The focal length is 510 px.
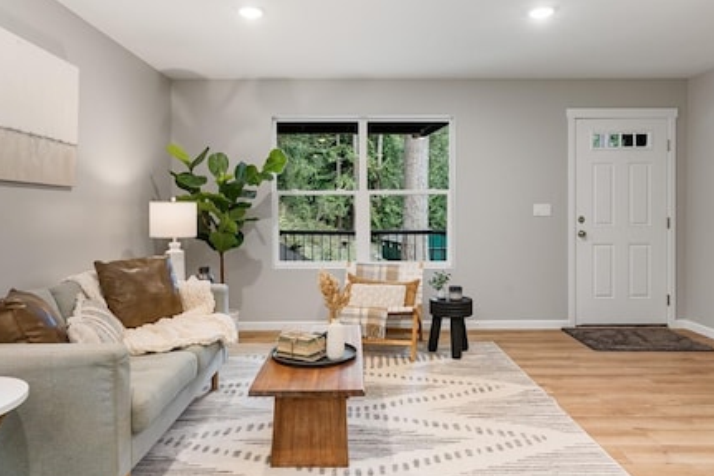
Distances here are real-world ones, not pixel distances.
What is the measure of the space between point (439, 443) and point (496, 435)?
325 millimetres

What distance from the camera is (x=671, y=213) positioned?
16.6 feet

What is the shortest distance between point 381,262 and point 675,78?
3.44 meters

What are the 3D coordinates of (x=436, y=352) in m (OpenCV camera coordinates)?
(0.67, 0.95, 4.32)

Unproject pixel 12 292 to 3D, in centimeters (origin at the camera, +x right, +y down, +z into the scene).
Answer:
(-150, 23, 226)

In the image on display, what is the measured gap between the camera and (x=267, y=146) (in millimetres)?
5018

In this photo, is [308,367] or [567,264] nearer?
[308,367]

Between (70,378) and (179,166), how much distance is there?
3459 millimetres

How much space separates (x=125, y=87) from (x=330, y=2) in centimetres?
191

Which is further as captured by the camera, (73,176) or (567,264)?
(567,264)

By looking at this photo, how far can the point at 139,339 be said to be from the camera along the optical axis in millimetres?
2734

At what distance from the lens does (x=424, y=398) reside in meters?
3.23

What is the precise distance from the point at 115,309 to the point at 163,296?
0.29 metres

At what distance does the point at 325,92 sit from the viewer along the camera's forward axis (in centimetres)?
498

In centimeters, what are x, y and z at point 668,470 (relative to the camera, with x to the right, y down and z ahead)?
(142, 105, 237)

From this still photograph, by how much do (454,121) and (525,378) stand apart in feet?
8.45

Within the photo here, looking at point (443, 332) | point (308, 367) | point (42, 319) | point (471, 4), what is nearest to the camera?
point (42, 319)

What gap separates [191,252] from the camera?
5.05 meters

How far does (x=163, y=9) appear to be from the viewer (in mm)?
3165

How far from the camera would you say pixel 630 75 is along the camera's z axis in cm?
487

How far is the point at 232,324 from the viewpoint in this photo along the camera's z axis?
10.5 feet

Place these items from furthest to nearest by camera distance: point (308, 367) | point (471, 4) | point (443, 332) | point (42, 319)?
point (443, 332), point (471, 4), point (308, 367), point (42, 319)
